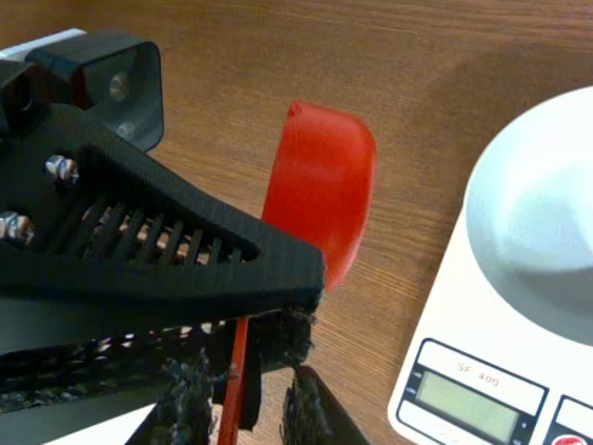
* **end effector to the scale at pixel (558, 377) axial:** 11.6 cm
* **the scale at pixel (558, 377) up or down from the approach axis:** down
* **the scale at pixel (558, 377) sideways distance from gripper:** right 16.1 cm
